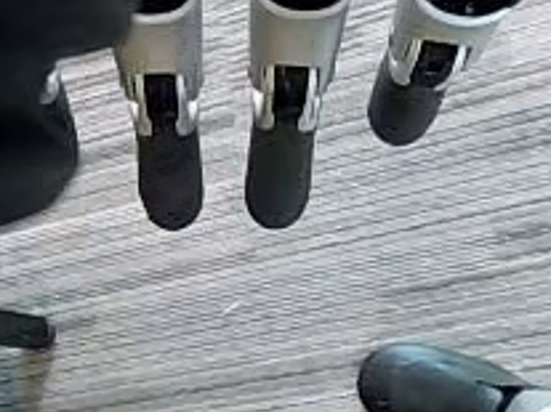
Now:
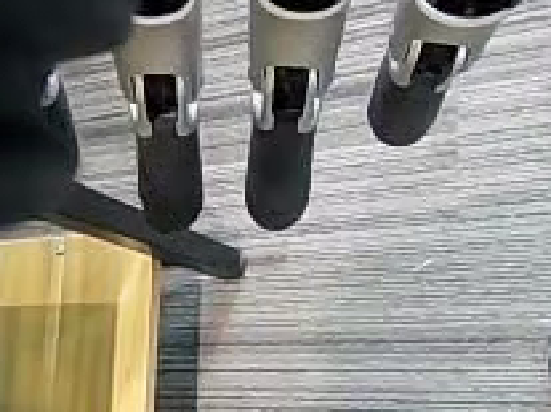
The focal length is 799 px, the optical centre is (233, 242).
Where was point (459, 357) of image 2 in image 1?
[276, 394]
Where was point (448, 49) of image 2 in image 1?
on the gripper
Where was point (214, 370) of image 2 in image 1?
out of view
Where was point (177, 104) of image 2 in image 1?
on the gripper
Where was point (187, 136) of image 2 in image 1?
on the gripper
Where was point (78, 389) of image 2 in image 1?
out of view
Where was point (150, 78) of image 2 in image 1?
on the gripper
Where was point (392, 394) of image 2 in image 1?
out of view
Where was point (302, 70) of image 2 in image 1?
on the gripper
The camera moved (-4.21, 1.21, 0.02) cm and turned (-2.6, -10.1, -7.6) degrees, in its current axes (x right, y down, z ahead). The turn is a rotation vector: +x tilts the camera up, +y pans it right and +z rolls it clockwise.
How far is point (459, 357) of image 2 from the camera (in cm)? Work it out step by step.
In image 1: (276, 394)
Lens distortion: small
With the camera's turn undone = (276, 394) rotated by (2.6, 10.1, 7.6) degrees = (400, 374)
Shift in x = 400 - 459 = -59 px
Pixels from centre = 400 - 233 = 167 px
Depth = (focal length · move right - pixels from centre · move ahead) / shift = (799 · (-4.21) - 167 · 0.02) / (-59) = (-3363.79 - 3.34) / (-59) = -3367.13 / (-59) = 57.1 cm
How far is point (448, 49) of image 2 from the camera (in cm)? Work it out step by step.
In image 1: it moves with the camera, so can't triangulate
Depth by eye ≈ 12.9 cm
